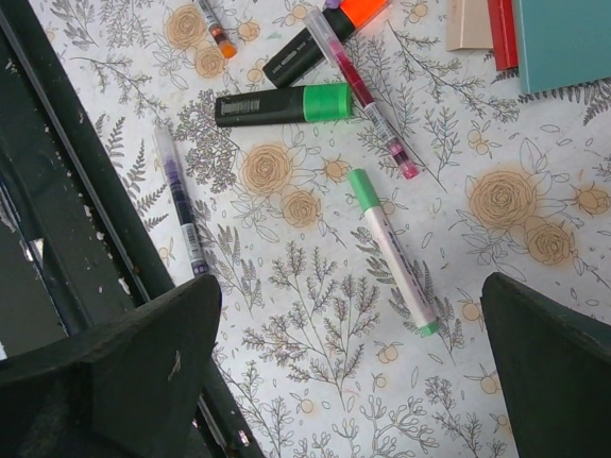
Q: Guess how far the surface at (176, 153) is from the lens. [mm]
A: 378
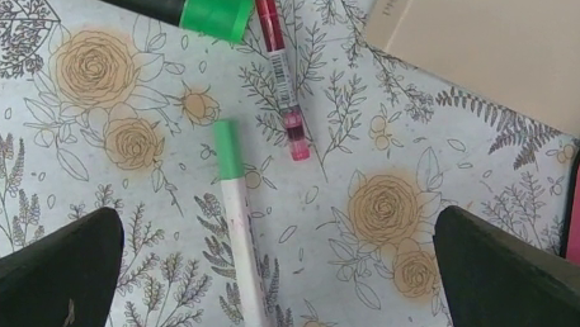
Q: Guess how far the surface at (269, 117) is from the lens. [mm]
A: 294
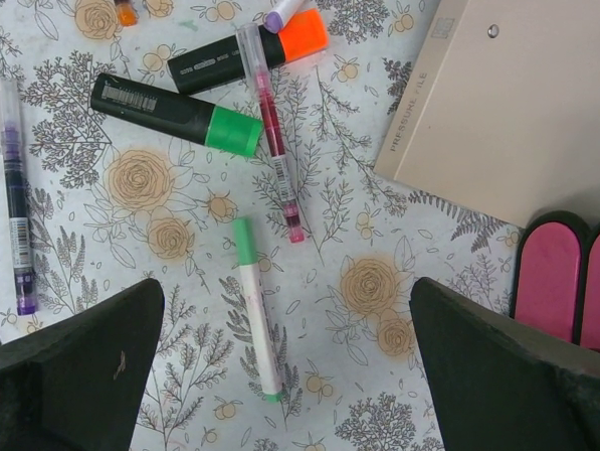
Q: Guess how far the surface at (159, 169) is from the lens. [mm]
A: 279
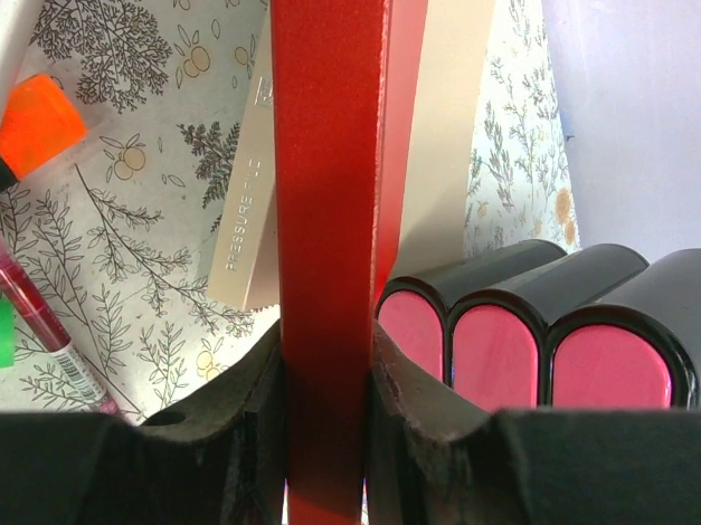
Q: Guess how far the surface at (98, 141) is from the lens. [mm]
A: 200
